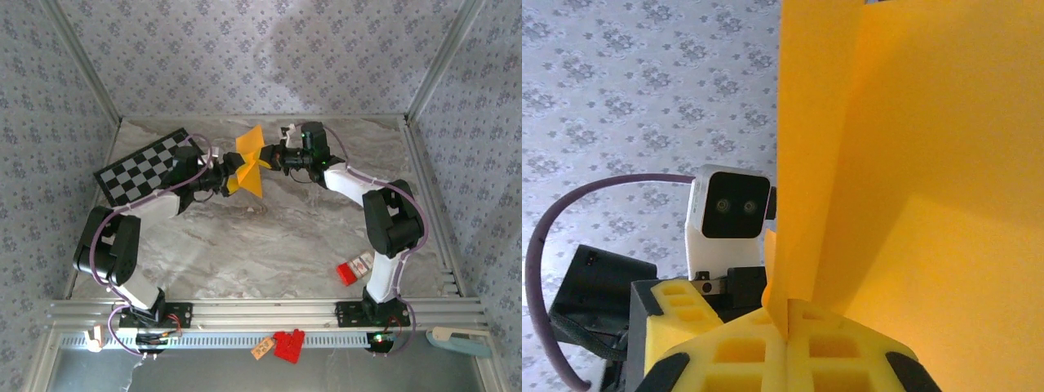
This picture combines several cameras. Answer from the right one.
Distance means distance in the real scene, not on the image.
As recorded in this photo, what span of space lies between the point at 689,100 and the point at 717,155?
0.12 meters

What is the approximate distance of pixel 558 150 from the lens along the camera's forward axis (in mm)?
554

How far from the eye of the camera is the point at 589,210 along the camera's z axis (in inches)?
23.01

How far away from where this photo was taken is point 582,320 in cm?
20.7

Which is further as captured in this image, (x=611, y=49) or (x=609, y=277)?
(x=611, y=49)

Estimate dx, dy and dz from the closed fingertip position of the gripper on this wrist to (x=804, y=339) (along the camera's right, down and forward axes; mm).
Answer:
(3, -4, -24)

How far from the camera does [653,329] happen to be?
11.3cm

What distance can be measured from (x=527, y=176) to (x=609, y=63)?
0.24 metres

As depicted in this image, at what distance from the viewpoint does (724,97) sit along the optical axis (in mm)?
609

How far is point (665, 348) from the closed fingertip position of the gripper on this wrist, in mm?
49

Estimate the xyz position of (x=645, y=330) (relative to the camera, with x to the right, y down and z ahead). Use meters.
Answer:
(-0.050, 0.049, 0.115)

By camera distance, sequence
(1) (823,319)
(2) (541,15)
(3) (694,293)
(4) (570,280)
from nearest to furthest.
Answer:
1. (1) (823,319)
2. (3) (694,293)
3. (4) (570,280)
4. (2) (541,15)

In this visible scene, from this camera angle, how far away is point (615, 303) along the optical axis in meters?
0.21

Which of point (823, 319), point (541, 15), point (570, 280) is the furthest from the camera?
point (541, 15)

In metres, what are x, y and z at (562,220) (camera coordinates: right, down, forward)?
(-0.398, 0.044, 0.568)

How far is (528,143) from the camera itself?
54.0cm

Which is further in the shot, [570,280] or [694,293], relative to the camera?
[570,280]

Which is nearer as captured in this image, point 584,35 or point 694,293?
point 694,293

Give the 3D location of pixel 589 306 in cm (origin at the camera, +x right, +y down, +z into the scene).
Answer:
(-12.8, 7.2, 20.8)

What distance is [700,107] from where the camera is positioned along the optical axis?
602mm

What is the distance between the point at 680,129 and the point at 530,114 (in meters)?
0.24

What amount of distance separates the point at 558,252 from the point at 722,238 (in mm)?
527

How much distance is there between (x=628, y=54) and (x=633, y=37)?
0.100ft

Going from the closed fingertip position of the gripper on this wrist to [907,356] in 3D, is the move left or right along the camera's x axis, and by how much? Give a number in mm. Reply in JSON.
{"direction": "right", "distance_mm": 23}

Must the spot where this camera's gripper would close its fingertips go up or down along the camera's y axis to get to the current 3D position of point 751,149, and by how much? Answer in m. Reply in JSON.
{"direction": "up", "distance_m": 0.131}

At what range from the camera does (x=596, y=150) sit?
57.1 centimetres
